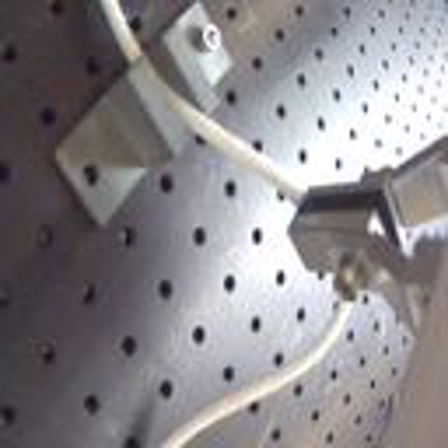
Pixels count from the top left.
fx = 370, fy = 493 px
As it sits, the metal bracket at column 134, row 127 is 3 cm tall.
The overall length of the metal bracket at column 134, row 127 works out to 4 cm.
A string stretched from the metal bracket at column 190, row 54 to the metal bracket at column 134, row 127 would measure 3 cm.
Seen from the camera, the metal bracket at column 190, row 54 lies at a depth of 13 cm.
